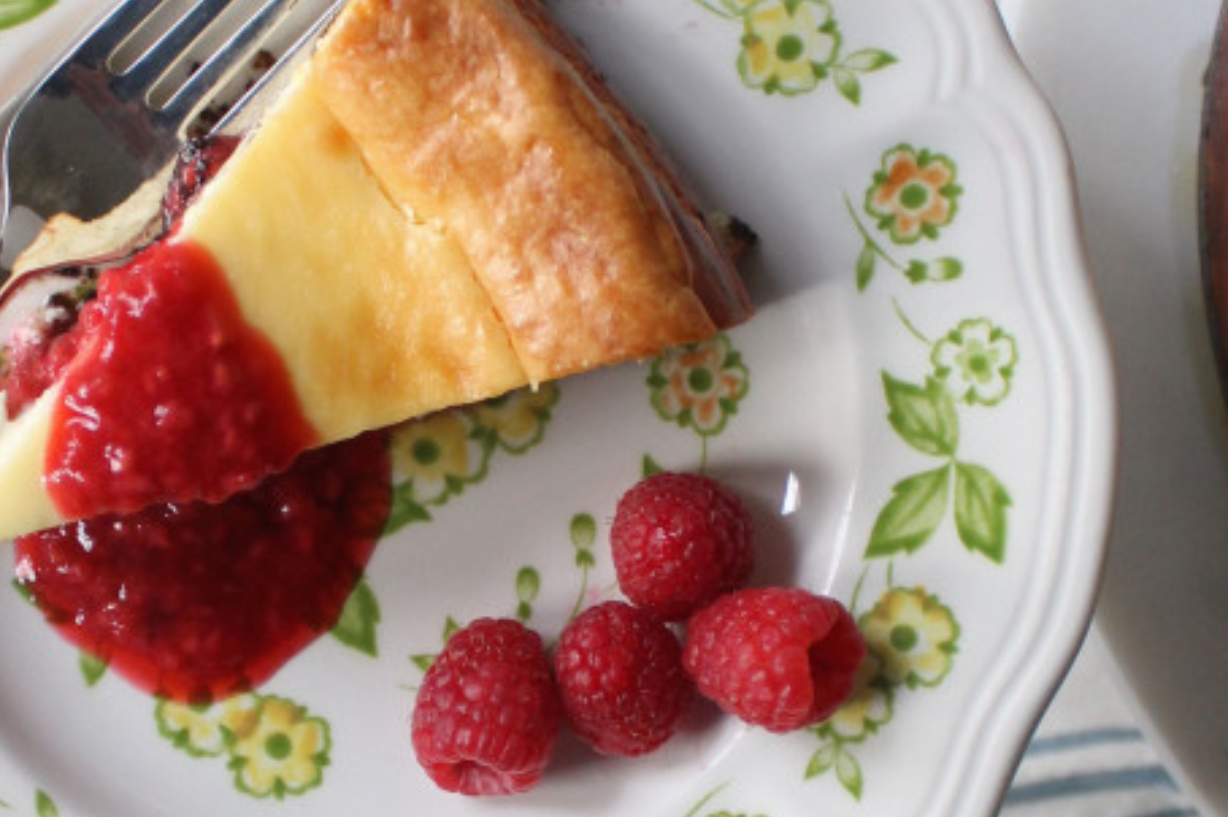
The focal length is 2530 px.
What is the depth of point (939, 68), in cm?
35.8
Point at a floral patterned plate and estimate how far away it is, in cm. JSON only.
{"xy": [501, 507], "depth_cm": 38.4}
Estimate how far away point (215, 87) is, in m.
0.375
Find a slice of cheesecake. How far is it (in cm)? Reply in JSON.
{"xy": [366, 255], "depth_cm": 36.2}
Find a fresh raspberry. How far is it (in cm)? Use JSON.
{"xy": [774, 656], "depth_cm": 34.8}
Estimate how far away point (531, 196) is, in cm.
35.4
